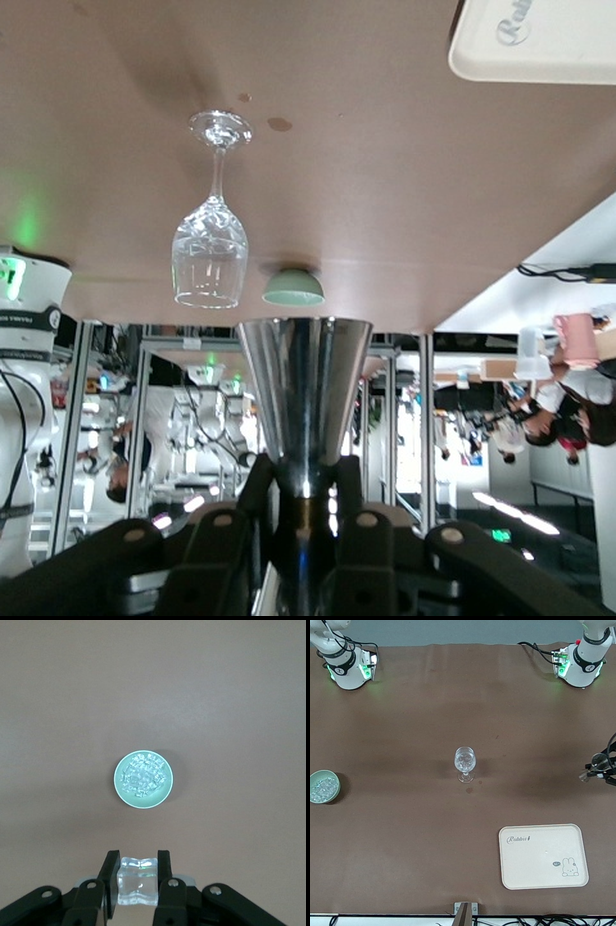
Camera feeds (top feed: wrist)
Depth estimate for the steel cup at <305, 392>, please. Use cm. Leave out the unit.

12.8

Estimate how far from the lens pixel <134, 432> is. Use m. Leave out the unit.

2.306

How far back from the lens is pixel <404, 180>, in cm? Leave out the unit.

65.0

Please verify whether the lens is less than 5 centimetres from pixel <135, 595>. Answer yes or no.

no

